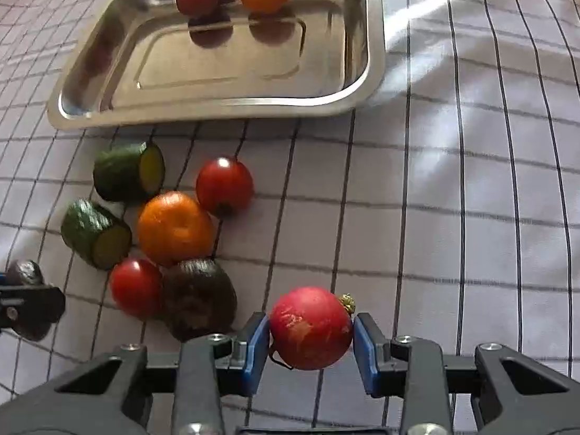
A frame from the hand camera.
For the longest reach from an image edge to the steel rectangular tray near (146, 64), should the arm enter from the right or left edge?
Right.
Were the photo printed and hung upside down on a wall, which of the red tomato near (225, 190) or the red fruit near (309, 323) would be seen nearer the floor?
The red tomato.
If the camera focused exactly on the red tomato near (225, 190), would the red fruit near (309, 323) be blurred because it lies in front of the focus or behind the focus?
In front of the focus.
